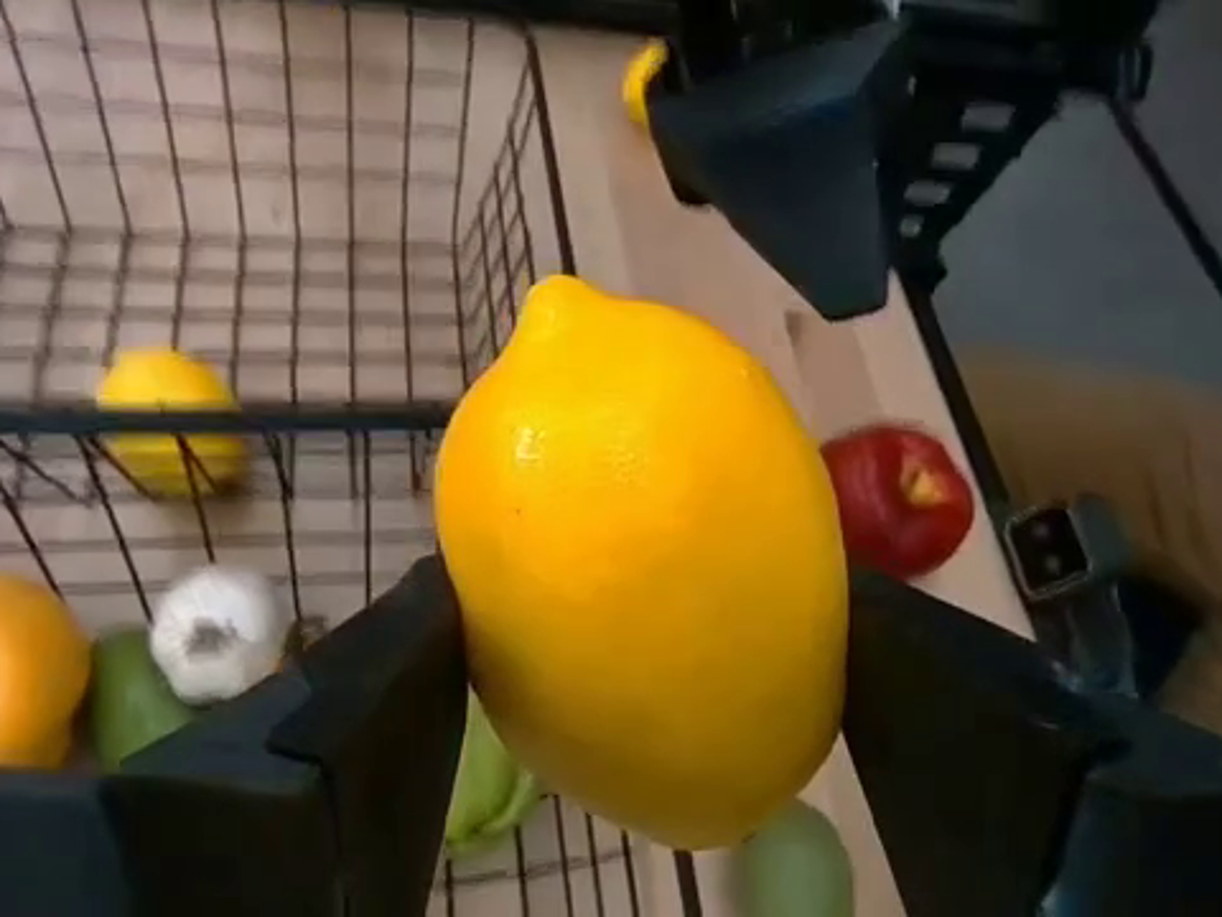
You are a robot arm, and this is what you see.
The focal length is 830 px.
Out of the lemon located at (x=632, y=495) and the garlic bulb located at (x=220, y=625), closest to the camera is the lemon.
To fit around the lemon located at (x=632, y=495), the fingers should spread 4.4 centimetres.
